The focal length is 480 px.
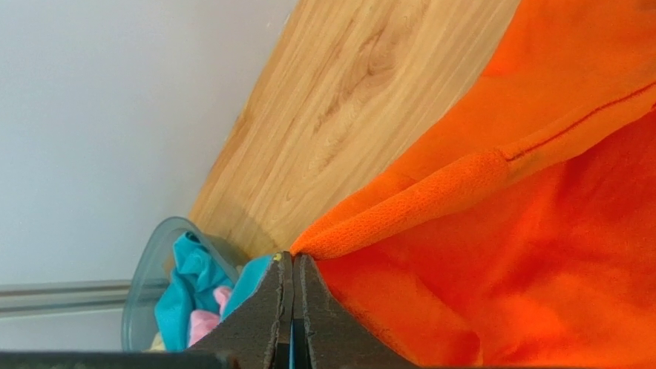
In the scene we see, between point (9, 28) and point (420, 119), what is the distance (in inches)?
14.96

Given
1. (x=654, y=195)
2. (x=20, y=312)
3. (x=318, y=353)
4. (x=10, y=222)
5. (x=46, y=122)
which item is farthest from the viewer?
(x=20, y=312)

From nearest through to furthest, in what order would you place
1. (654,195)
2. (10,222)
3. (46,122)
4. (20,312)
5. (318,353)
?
1. (318,353)
2. (654,195)
3. (46,122)
4. (10,222)
5. (20,312)

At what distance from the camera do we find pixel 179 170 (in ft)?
2.08

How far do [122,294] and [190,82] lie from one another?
341mm

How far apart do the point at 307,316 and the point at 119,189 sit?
0.57 metres

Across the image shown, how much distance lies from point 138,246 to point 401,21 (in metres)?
0.47

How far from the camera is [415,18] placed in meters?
0.46

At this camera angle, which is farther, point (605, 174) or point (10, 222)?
point (10, 222)

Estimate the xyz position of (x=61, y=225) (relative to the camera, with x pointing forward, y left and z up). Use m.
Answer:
(0.579, 0.334, -0.051)

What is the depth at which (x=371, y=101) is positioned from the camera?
489 millimetres

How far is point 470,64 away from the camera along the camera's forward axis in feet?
1.38

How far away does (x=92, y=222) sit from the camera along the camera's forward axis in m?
0.60

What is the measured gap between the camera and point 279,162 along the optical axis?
0.57m

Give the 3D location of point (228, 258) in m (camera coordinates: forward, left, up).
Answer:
(0.578, 0.122, -0.090)

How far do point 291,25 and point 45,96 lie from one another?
282mm

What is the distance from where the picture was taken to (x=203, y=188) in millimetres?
670

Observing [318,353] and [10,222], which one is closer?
[318,353]

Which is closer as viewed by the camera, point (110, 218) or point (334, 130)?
point (334, 130)

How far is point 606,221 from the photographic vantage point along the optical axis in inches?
12.12

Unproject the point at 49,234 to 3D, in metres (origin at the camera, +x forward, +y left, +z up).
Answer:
(0.577, 0.349, -0.062)

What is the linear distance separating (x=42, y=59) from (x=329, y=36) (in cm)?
29.2

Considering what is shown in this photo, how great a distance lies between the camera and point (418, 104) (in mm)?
451
